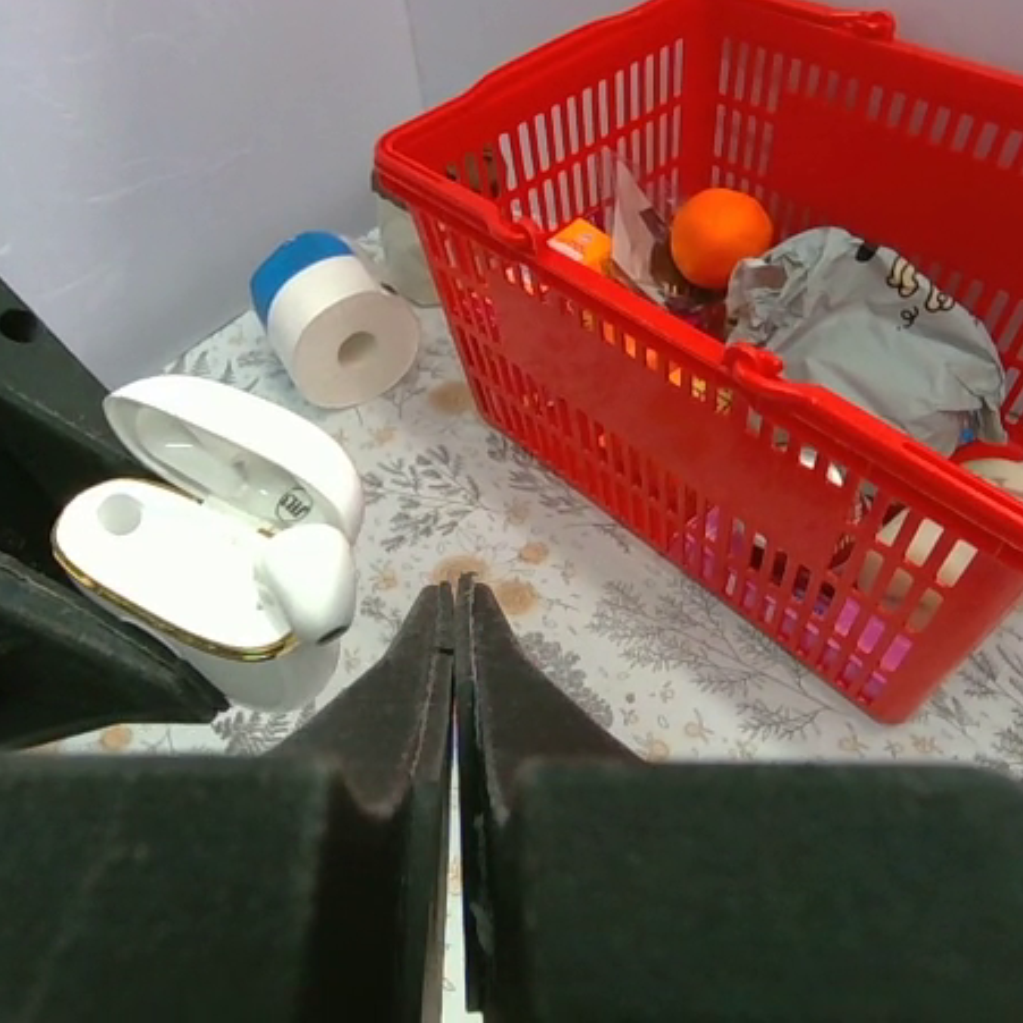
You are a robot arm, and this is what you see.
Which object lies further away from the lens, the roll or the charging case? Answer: roll
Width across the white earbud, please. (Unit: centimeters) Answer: 1.3
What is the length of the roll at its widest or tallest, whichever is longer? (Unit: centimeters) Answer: 14.4
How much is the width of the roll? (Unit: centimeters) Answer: 9.5
